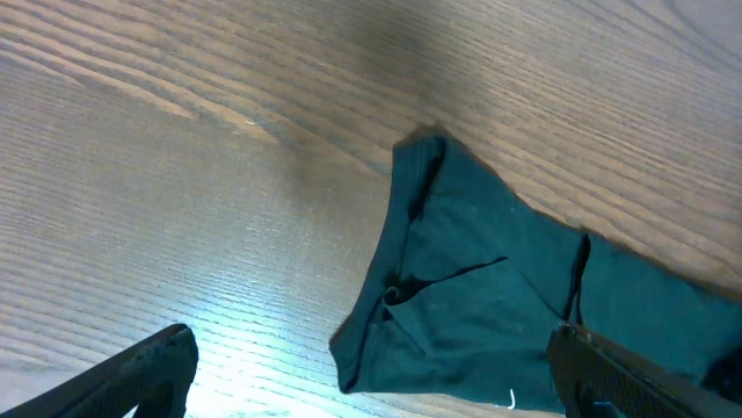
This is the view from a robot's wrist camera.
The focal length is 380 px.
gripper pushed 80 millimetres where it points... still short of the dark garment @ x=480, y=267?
Yes.

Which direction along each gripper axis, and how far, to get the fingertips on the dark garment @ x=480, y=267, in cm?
Move 8.4 centimetres to the right, 10.0 centimetres down and 17.7 centimetres forward.

